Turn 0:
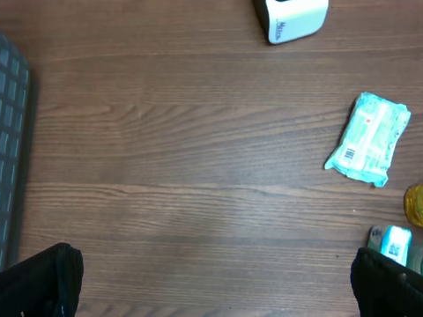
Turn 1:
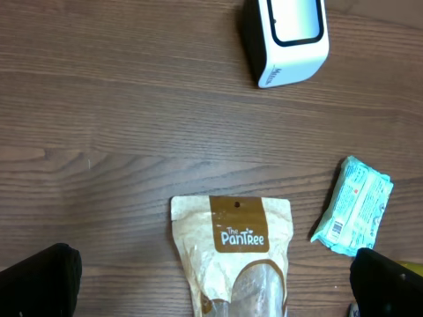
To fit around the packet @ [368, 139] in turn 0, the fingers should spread seven centimetres.
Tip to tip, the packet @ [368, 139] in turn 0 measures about twelve centimetres.
